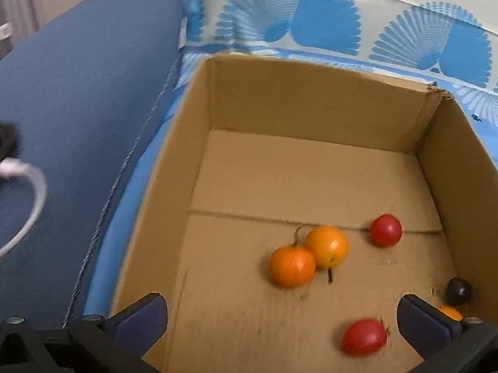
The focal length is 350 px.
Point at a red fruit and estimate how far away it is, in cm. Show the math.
Position in the image: (385, 229)
Opposite edges: (378, 216), (393, 245)
Size in the image = √((393 - 378)² + (245 - 216)²) = 33 px
Real size ≈ 3.1 cm
Depth = focal length × real size / size in the image = 350 × 3.1 / 33 = 32.9 cm
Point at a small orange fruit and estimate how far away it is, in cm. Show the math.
Position in the image: (292, 263)
Opposite edges: (269, 266), (315, 266)
Size in the image = 315 - 269 = 46 px
Real size ≈ 3.8 cm
Depth = focal length × real size / size in the image = 350 × 3.8 / 46 = 28.9 cm
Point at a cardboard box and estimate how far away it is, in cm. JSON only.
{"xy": [271, 146], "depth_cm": 41.0}
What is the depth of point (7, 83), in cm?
24.2
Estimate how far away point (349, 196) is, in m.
0.376
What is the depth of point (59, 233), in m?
0.224
